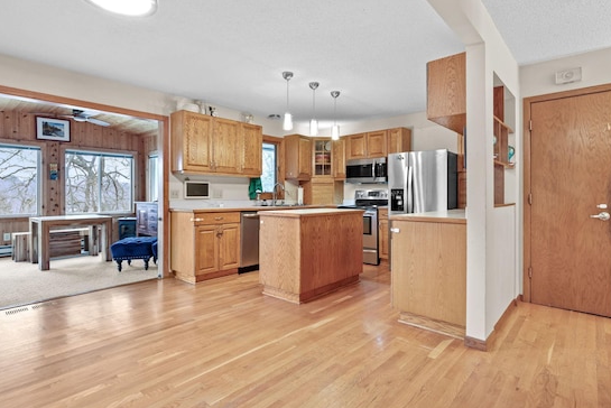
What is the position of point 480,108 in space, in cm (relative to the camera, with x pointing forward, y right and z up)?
(237, 123, 68)

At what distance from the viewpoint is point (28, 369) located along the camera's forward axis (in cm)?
214

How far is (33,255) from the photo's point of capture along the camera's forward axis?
5.69 metres

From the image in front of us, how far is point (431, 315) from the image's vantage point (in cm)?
274

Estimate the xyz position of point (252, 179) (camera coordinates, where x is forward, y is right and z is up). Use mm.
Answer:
(5737, -901, 416)

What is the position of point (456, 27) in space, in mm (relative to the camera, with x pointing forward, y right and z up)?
(2148, 972, 1137)

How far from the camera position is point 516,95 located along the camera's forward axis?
3369 mm

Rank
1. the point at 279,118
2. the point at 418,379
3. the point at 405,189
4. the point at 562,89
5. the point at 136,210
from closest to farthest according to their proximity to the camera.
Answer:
the point at 418,379 < the point at 562,89 < the point at 405,189 < the point at 279,118 < the point at 136,210

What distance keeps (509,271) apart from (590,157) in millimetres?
1294

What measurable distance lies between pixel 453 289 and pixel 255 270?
3038mm

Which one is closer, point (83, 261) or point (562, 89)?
point (562, 89)

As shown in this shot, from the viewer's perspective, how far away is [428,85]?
2.78 metres

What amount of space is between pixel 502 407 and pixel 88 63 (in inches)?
175

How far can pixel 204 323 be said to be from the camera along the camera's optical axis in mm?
2890

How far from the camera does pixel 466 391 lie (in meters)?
1.92

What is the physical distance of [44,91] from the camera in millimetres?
3476

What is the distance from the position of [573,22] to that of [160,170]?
15.0 ft

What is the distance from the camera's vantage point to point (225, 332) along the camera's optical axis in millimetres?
2700

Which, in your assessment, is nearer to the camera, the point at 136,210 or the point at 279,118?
the point at 279,118

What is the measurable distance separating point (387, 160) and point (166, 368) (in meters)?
4.47

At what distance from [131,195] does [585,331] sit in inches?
320

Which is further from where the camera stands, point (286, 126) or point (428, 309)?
point (286, 126)

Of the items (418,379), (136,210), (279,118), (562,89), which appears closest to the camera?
(418,379)
